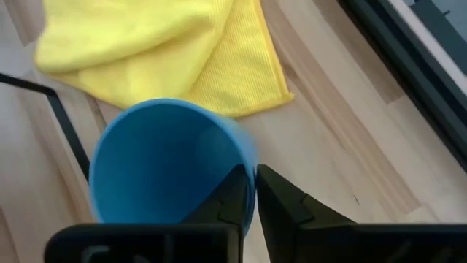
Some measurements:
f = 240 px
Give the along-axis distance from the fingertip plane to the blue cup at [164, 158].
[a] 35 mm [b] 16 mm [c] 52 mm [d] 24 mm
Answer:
[a] 35 mm
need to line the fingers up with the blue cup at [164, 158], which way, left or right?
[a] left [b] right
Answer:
[a] left
